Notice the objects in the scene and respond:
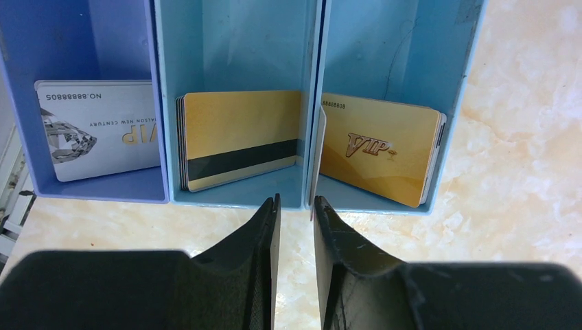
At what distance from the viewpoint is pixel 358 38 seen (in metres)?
0.207

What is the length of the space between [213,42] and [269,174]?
0.102 metres

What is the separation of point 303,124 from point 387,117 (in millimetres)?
50

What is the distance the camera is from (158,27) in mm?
142

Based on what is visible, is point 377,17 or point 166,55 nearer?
point 166,55

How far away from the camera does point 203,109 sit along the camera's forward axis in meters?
0.162

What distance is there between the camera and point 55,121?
0.157 meters

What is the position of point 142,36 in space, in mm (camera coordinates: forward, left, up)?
(197, 103, 86)

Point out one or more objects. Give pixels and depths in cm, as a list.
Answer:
- blue tray (233,62): 21.3 cm
- thin card (316,151): 15.6 cm
- white VIP card (103,127): 17.1 cm

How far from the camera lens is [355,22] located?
8.01 inches

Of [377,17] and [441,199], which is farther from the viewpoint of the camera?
[441,199]

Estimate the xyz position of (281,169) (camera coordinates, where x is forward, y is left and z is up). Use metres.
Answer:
(0.206, 0.010, -0.003)

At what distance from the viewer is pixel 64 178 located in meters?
0.168

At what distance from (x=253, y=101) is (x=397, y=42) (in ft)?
0.369

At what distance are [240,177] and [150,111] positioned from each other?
0.229 feet

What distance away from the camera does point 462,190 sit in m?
0.245

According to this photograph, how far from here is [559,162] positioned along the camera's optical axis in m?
0.238

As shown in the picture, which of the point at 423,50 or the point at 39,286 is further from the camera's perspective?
the point at 423,50
